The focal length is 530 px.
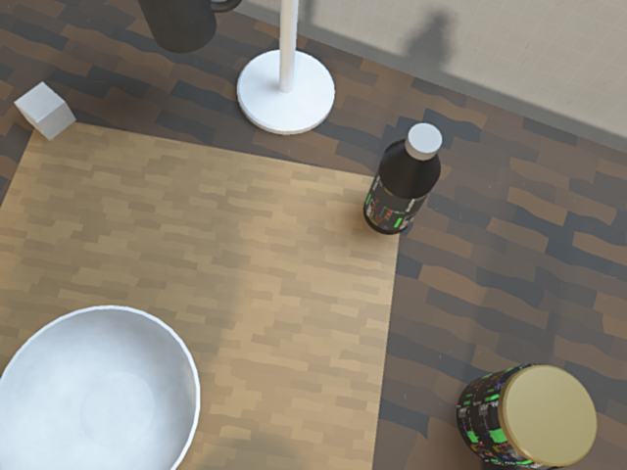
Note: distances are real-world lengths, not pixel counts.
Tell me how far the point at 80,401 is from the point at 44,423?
3.6cm

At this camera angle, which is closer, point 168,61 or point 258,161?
point 258,161

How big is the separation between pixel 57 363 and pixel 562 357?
0.521m

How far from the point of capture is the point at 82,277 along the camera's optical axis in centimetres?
56.8

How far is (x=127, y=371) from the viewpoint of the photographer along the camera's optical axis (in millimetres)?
533

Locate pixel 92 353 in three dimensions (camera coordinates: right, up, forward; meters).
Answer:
(-0.219, -0.118, 0.526)

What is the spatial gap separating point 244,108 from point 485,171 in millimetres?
306

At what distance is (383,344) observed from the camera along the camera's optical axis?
22.27 inches

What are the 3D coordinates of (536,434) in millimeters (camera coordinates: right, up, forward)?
(181, -162, 431)

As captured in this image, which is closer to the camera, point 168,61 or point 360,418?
point 360,418

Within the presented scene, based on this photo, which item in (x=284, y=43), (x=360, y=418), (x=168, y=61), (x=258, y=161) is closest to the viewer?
(x=360, y=418)

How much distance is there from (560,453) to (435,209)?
29.4 cm

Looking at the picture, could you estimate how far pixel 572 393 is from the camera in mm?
445

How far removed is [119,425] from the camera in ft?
1.688

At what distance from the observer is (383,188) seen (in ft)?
1.729

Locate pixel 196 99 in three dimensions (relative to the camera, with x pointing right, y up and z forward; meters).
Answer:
(-0.146, 0.169, 0.659)

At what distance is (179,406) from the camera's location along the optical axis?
1.675ft

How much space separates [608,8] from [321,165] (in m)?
0.347

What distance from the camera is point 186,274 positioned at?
0.577 m

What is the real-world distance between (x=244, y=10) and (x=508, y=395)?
0.618m

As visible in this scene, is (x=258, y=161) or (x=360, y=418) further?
(x=258, y=161)

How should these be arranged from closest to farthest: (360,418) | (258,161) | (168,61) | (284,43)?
(360,418), (284,43), (258,161), (168,61)

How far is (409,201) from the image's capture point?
525mm
